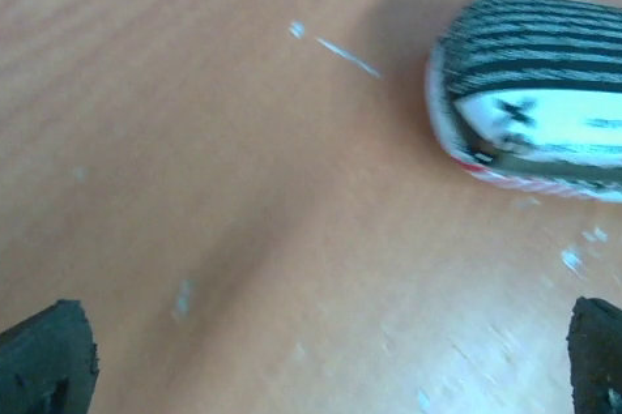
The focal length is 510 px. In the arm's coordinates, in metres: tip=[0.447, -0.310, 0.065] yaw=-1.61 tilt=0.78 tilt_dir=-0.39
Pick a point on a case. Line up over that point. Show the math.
Case: pixel (587, 98)
Spot straight below the gripper: (270, 320)
Gap right in the image: about 0.078 m
Gap up in the image: about 0.058 m
Image right, in the arm's axes = (cos(yaw), sin(yaw)) = (cos(-1.61), sin(-1.61)) = (-0.039, -0.999)
Image up, in the arm's axes = (-sin(yaw), cos(yaw)) = (0.999, -0.039)
Move = gap right * image right + gap up * image up = 0.078 * (-0.039, -0.999) + 0.058 * (0.999, -0.039) = (0.055, -0.080) m
Goal = tip + move = (0.447, -0.310) + (0.055, -0.080) = (0.502, -0.390) m
Length of the move = sqrt(0.055^2 + (-0.080)^2) = 0.097 m
Lined up to begin with (within 0.02 m)? 0.097 >= 0.02, so no
